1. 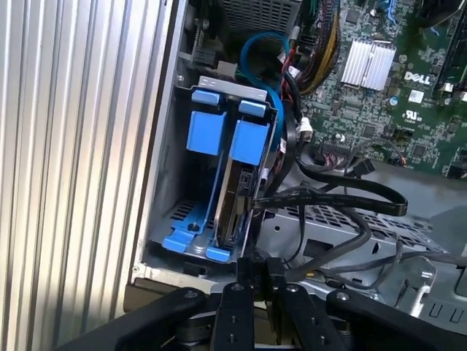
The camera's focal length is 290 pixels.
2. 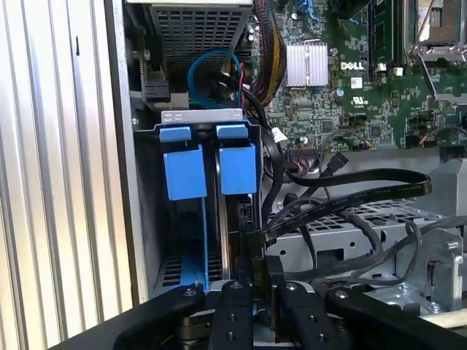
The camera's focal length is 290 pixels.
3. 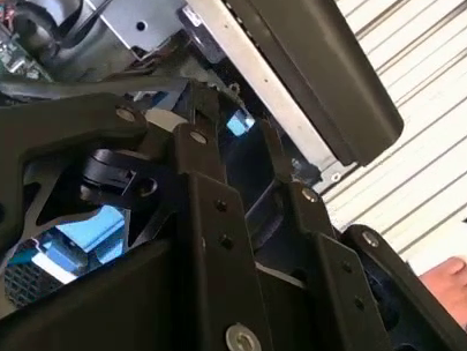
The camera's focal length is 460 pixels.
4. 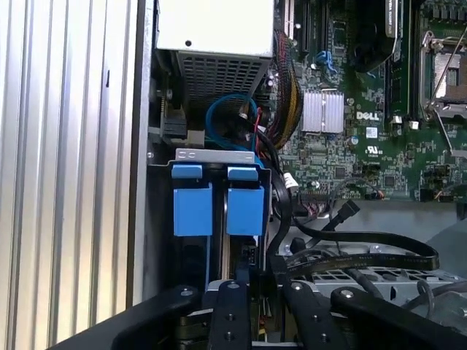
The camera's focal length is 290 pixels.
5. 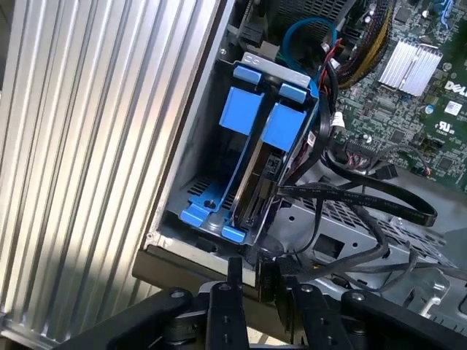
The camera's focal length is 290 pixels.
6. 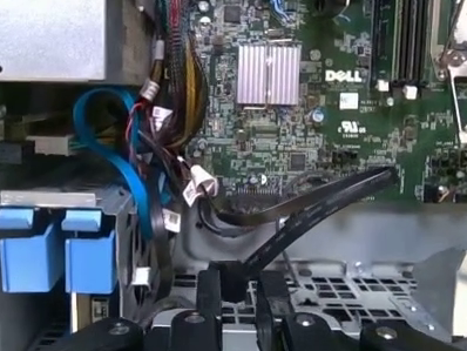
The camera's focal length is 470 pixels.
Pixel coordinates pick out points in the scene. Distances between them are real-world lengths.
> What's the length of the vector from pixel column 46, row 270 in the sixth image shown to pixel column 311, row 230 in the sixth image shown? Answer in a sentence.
The vector from pixel column 46, row 270 in the sixth image shown to pixel column 311, row 230 in the sixth image shown has a length of 22 centimeters.
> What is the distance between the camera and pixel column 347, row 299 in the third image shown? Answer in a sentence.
The camera is separated from pixel column 347, row 299 in the third image shown by 9 centimeters.
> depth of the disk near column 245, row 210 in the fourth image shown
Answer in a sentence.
The camera depth at the disk near column 245, row 210 in the fourth image shown is 16 centimeters.
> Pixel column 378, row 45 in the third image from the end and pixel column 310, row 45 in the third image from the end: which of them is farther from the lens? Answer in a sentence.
Of pixel column 378, row 45 in the third image from the end and pixel column 310, row 45 in the third image from the end, the camera is farther from pixel column 310, row 45 in the third image from the end.
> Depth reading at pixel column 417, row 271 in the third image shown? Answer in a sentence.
Pixel column 417, row 271 in the third image shown lies at roughly 66 centimeters from the camera.
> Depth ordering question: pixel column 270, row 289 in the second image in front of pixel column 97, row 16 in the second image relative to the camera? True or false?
true
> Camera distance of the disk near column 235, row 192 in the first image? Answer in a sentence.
The estimated depth of the disk near column 235, row 192 in the first image from the camera is 20 centimeters.
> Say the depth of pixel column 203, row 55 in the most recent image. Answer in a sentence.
The camera sees pixel column 203, row 55 in the most recent image at a depth of 33 centimeters.
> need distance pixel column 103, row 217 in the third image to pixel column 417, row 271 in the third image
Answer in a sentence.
Taking depth into account, pixel column 103, row 217 in the third image and pixel column 417, row 271 in the third image are 56 centimeters apart.
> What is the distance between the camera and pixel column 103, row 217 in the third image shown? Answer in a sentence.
The estimated depth of pixel column 103, row 217 in the third image shown from the camera is 21 centimeters.
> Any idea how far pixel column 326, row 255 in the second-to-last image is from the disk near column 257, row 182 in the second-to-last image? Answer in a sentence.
distance from pixel column 326, row 255 in the second-to-last image to the disk near column 257, row 182 in the second-to-last image is roughly 11 centimeters
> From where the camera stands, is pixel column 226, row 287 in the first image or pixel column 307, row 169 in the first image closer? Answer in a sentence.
Of pixel column 226, row 287 in the first image and pixel column 307, row 169 in the first image, the camera is closer to pixel column 226, row 287 in the first image.
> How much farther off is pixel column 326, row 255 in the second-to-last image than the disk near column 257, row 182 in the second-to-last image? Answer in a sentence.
Taking the disk near column 257, row 182 in the second-to-last image as the reference, pixel column 326, row 255 in the second-to-last image is farther away by 6 centimeters.
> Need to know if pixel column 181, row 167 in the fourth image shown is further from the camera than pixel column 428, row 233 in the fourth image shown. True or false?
false
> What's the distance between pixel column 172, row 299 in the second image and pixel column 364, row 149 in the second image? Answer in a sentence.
Going straight from pixel column 172, row 299 in the second image to pixel column 364, row 149 in the second image covers 28 centimeters.
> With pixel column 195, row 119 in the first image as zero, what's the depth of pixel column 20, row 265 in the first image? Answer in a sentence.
The front-to-back separation from pixel column 195, row 119 in the first image back to pixel column 20, row 265 in the first image is 21 centimeters.
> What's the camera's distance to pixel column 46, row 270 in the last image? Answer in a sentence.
The distance from the camera to pixel column 46, row 270 in the last image comes out to 21 centimeters.
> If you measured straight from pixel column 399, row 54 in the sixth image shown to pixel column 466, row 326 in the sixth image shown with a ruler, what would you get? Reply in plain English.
Straight-line distance, pixel column 399, row 54 in the sixth image shown to pixel column 466, row 326 in the sixth image shown: 18 centimeters.
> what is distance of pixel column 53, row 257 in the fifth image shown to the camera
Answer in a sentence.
The depth of pixel column 53, row 257 in the fifth image shown is 42 centimeters.
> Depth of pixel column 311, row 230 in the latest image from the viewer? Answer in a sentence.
The range from the camera to pixel column 311, row 230 in the latest image is 37 centimeters.
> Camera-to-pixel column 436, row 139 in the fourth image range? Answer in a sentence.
The distance from the camera to pixel column 436, row 139 in the fourth image comes out to 32 centimeters.
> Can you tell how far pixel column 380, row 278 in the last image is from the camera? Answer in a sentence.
From where the picture was taken, pixel column 380, row 278 in the last image is about 37 centimeters away.
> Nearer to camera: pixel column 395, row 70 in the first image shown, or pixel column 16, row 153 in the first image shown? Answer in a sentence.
Comparing how far pixel column 395, row 70 in the first image shown and pixel column 16, row 153 in the first image shown are from the camera, the nearer is pixel column 395, row 70 in the first image shown.
